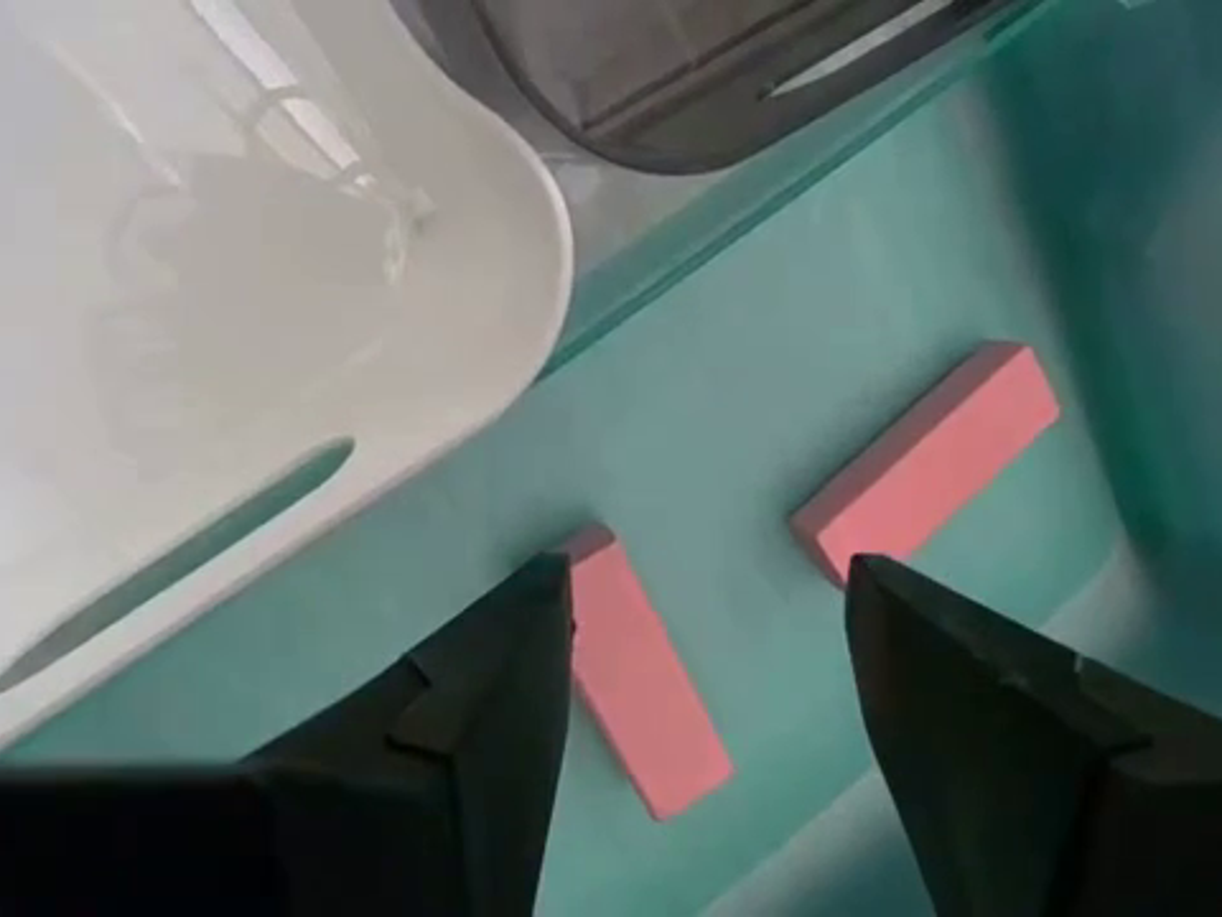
How far does the pink block seen at (x=973, y=421) extend at its longest in mm?
75 mm

The pink block seen at (x=973, y=421): how wide in mm?
26 mm

Now determine: the white tray seen at (x=194, y=238) or the pink block seen at (x=973, y=421), which is farther from the camera?
The pink block

